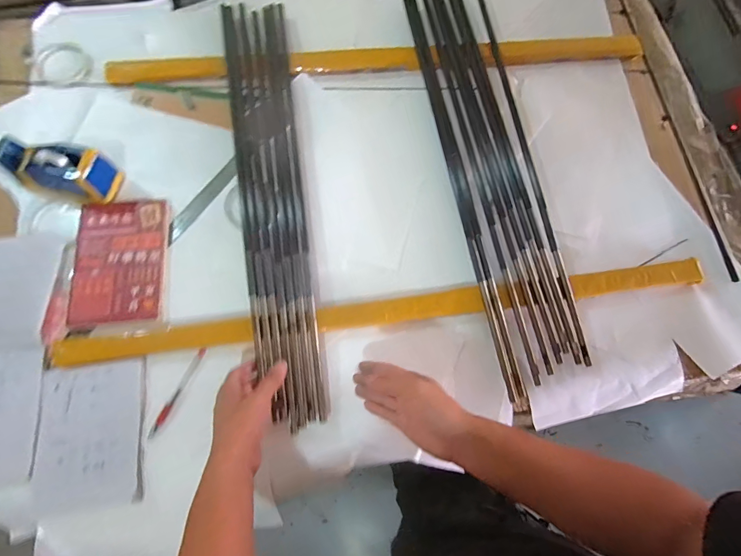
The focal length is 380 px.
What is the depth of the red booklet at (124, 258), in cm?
58.9
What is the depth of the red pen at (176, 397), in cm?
54.3
